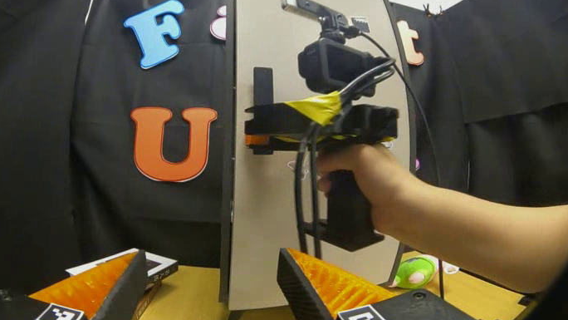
| sensor-to-point at [0, 117] distance (centimetres) | 41.2 |
| sensor-to-point at [308, 91] distance (centimetres) | 45.5 |
| sensor-to-flat box at [153, 267] distance (centimetres) | 55.6 |
| sensor-to-point at [53, 61] distance (centimetres) | 57.1 |
| sensor-to-point at [86, 197] distance (centimetres) | 73.0 |
